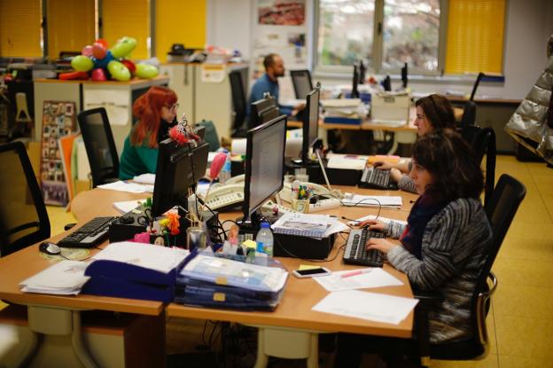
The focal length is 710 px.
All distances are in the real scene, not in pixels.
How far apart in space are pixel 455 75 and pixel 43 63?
18.7 ft

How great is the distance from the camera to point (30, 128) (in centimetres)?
833

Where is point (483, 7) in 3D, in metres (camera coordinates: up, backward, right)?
(2.45, -9.84, 2.87)

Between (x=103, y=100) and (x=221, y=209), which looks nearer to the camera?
(x=221, y=209)

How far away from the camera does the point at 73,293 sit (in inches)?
94.7

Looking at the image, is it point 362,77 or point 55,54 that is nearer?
point 362,77

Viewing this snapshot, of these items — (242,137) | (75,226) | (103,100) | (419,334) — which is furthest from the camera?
(242,137)

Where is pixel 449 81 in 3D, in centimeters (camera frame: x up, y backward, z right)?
(145, -1003, 245)

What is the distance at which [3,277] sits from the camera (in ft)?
8.52

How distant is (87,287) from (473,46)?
28.2 ft

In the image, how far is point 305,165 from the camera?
430 cm

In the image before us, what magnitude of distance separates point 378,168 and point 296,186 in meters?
1.09

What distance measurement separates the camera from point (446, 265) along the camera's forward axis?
2541 mm

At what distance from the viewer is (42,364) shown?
8.36 ft

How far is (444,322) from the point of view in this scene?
8.58 ft

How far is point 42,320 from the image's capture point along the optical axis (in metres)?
2.45

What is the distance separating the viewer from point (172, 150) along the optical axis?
2812 mm

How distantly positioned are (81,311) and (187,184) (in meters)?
0.75

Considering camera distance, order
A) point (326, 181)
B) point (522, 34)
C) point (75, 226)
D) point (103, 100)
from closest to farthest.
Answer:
point (75, 226), point (326, 181), point (103, 100), point (522, 34)

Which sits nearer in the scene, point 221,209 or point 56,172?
point 221,209

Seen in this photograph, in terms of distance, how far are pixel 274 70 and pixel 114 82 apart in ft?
7.45

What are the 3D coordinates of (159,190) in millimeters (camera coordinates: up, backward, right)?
(-24, -2785, -461)

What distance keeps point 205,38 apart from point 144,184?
20.8 feet
